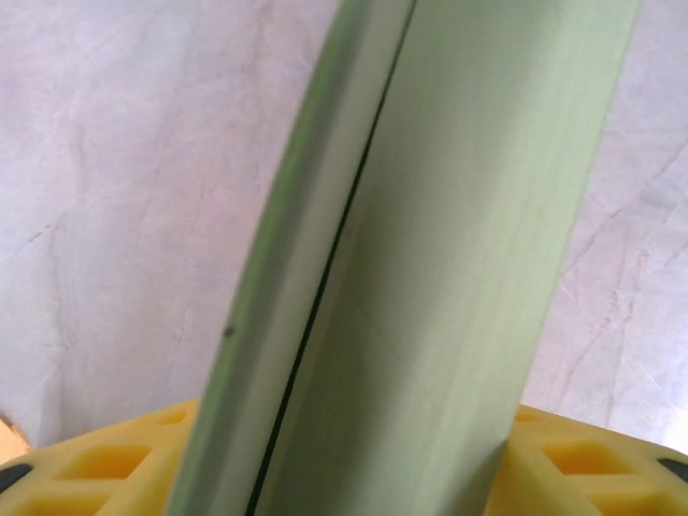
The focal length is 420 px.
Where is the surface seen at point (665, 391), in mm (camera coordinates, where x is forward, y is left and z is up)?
(143, -112, -45)

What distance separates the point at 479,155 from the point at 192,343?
17.3 cm

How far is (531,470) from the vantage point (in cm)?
6.2

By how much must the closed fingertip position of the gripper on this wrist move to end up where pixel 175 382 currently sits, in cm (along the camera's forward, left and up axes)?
(10.8, 7.8, -2.3)

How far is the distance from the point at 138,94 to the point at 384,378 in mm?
230

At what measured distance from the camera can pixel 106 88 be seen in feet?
0.78

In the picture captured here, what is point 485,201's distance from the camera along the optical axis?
64mm

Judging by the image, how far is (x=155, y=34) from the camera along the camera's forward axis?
0.756 ft

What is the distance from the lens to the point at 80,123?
0.24 m

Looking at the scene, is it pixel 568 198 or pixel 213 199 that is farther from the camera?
pixel 213 199

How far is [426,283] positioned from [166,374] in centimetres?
17.7

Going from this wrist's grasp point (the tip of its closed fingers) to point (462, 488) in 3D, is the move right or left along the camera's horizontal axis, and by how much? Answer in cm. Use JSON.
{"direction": "right", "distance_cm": 1.9}

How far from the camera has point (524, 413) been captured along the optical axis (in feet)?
0.26

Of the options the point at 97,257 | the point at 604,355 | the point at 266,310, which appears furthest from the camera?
the point at 97,257

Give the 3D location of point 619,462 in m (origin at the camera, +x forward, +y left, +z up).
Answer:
(0.063, -0.043, -0.031)

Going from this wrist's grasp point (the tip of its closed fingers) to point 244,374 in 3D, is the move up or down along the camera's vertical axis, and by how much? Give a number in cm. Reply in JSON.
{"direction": "up", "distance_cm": 1.9}

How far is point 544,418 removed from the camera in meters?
0.08

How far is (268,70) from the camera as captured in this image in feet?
0.68

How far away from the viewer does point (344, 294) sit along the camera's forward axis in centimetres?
6.4

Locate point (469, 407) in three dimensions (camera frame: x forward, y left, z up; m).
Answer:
(0.066, -0.021, -0.023)

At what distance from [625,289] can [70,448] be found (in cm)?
17.0

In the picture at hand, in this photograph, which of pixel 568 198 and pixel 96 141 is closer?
pixel 568 198

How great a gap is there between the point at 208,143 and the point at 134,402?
0.437 feet

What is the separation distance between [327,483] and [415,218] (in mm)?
42

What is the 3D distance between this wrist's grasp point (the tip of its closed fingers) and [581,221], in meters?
0.12

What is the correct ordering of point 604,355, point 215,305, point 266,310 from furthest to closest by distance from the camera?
point 215,305 → point 604,355 → point 266,310
